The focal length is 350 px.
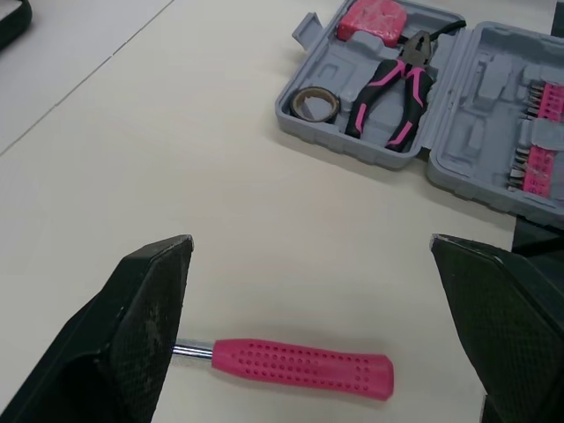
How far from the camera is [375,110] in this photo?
294 mm

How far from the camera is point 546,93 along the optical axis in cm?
28.7

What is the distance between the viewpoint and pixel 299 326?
217 millimetres

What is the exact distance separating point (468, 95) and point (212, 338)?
0.933ft

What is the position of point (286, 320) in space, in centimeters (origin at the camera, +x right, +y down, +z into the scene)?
(0.1, 6.8, 21.9)

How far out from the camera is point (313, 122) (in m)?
0.279

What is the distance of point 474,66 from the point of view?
31.4cm

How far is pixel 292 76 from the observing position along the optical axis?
303 millimetres

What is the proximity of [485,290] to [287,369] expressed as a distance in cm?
14.5

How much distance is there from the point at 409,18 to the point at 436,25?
28 millimetres

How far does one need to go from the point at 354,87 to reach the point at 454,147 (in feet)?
0.320

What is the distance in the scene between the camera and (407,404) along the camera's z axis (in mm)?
198

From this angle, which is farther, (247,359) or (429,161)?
(429,161)

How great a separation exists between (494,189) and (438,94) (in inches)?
3.95

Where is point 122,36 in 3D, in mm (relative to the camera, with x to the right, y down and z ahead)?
(-173, -188, 364)

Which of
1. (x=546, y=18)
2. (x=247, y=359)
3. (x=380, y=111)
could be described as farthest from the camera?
(x=546, y=18)

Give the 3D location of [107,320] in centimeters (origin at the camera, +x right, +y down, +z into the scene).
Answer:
(-3.1, 1.8, 5.9)

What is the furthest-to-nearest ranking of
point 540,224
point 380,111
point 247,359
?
1. point 380,111
2. point 540,224
3. point 247,359

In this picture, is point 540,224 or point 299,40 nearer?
point 540,224

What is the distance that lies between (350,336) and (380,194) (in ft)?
0.351

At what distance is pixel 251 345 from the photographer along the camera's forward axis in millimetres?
202

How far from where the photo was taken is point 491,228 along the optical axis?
0.246 meters
